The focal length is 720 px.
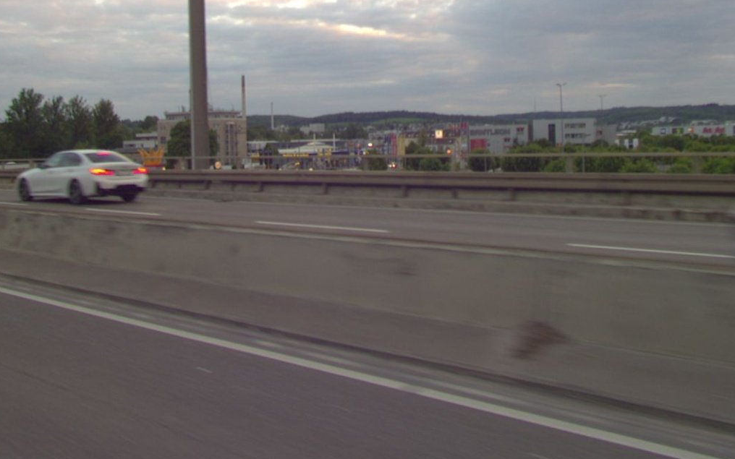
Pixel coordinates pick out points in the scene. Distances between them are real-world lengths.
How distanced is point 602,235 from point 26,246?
826cm

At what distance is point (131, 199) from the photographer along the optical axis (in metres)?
18.2

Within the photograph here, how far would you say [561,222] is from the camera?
1317 cm

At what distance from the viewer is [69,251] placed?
915 cm

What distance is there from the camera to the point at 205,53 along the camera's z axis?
95.5 ft

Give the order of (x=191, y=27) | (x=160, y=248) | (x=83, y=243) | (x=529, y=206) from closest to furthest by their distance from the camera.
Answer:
(x=160, y=248) → (x=83, y=243) → (x=529, y=206) → (x=191, y=27)

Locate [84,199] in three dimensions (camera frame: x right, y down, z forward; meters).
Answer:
(-7.31, -0.76, 18.20)

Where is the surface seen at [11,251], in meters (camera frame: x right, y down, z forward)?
(-5.00, 0.32, 9.88)

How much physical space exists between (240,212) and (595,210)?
732 cm

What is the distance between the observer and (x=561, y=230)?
476 inches

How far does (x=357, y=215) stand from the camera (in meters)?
15.1

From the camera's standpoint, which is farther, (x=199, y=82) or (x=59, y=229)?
(x=199, y=82)

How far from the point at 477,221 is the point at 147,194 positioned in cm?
856

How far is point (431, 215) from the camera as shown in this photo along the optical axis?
15057mm

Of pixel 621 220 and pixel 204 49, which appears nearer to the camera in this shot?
pixel 621 220

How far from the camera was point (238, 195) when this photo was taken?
19895mm

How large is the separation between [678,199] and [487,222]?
12.1 feet

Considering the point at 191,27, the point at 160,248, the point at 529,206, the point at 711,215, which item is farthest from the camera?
the point at 191,27

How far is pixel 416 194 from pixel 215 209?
4.75 meters

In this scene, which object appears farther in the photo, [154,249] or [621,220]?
[621,220]

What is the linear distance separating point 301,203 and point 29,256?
940cm

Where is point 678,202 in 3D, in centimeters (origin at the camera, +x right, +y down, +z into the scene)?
(571, -53, 1382)

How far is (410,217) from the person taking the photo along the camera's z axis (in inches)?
567
